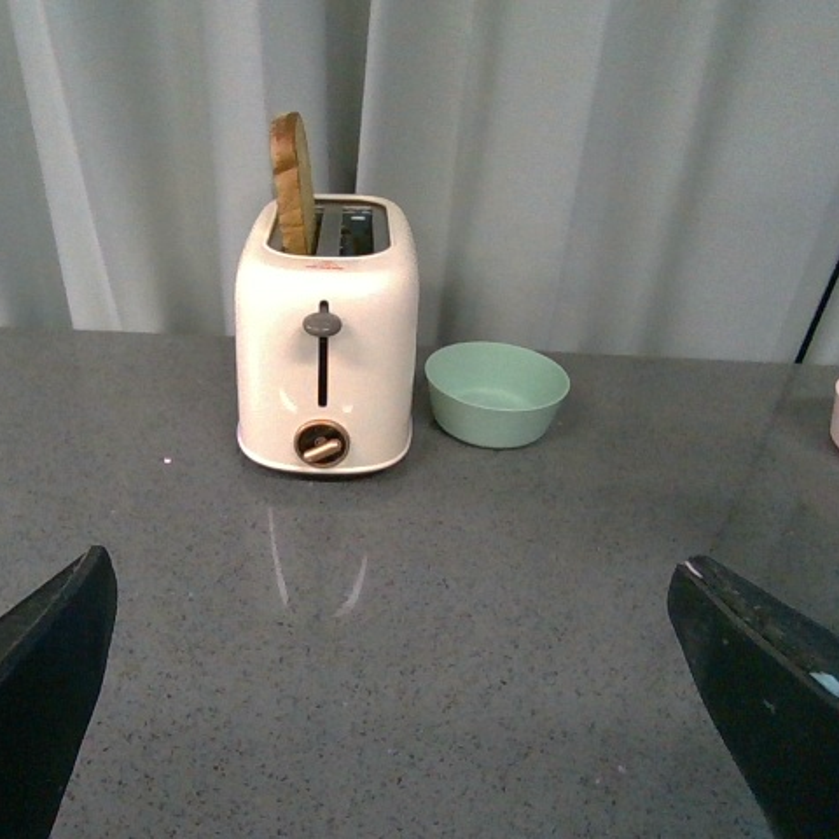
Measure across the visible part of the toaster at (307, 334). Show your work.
True span ≈ 12.2 cm
Edges: (236, 334), (415, 334)
Span in the image = 415 − 236 = 179 px
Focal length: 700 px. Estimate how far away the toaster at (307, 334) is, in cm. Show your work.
Distance = focal length × true span ÷ span in the image = 700 × 12.2 ÷ 179 = 47.7 cm
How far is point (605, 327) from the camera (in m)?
0.733
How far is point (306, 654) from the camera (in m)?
0.394
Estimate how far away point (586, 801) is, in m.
0.322
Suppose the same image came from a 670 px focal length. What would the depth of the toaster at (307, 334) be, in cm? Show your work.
Distance = focal length × true span ÷ span in the image = 670 × 12.2 ÷ 179 = 45.7 cm
